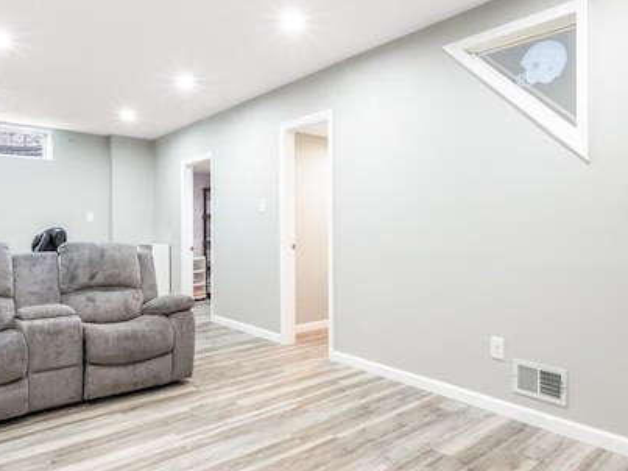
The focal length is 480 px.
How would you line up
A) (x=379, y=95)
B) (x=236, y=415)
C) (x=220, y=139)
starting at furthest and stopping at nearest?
1. (x=220, y=139)
2. (x=379, y=95)
3. (x=236, y=415)

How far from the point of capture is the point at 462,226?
10.0 ft

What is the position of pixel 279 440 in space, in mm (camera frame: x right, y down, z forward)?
(-177, 1087, 2579)

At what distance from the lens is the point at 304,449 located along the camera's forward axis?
2471 millimetres

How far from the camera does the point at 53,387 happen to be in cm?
301

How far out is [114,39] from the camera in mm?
3544

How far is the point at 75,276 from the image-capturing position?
3.58 meters

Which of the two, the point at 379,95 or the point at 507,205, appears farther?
the point at 379,95

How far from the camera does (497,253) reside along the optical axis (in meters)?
2.87

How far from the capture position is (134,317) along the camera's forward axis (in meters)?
3.64

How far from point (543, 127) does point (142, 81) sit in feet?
11.4

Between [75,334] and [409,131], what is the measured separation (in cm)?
258

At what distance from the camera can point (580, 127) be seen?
8.12ft

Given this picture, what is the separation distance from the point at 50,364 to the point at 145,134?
441cm

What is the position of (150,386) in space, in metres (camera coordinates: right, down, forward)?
(-1.11, 1.03, 3.36)

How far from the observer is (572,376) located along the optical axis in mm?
2541

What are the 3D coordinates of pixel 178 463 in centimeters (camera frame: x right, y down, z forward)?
(-65, 110, 236)

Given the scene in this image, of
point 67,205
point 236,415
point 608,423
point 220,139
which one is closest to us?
point 608,423

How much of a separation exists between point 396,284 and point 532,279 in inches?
40.4

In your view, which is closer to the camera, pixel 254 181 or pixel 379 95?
pixel 379 95

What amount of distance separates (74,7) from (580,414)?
3.78 meters

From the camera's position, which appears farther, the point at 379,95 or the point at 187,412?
the point at 379,95

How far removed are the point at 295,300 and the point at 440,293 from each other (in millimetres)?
2055
